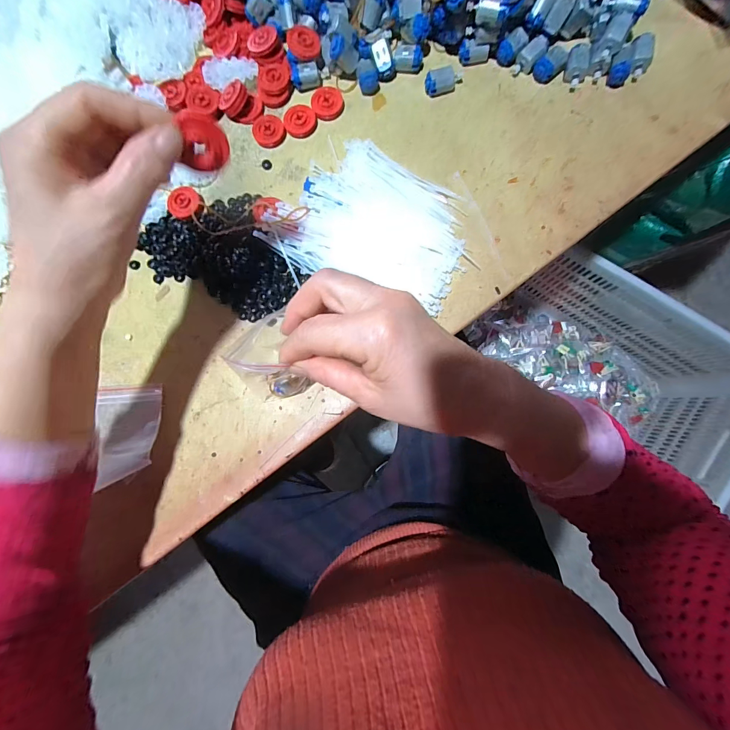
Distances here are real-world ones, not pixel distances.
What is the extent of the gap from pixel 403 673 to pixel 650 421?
3.482 ft

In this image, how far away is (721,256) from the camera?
0.991 metres

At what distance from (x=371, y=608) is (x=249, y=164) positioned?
0.422m

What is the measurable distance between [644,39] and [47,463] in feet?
1.926

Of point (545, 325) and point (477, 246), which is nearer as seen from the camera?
point (477, 246)

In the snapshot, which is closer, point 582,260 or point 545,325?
point 582,260

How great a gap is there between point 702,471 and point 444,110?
881 millimetres

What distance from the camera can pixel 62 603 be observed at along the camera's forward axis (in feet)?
0.729

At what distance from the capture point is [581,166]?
317mm

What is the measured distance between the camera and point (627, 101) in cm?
32.0

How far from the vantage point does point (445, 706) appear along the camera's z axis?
7.24 inches

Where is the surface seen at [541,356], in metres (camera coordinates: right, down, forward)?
(0.469, -0.022, 0.892)

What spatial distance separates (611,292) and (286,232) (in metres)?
0.774

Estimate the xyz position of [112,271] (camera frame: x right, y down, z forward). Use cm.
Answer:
(-14.7, -5.4, 19.7)

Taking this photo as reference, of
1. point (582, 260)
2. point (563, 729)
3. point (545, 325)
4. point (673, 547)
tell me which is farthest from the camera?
point (545, 325)

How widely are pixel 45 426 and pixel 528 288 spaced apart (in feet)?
3.281

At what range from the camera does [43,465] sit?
208mm

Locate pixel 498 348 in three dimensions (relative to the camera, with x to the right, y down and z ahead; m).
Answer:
(0.379, -0.048, 0.955)

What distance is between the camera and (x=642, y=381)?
944 mm

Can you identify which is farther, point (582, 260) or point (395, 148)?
point (582, 260)

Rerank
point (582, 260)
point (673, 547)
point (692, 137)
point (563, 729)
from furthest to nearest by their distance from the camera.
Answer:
point (582, 260) → point (692, 137) → point (673, 547) → point (563, 729)

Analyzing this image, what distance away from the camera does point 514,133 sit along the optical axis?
329 mm

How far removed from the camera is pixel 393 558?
0.344 metres
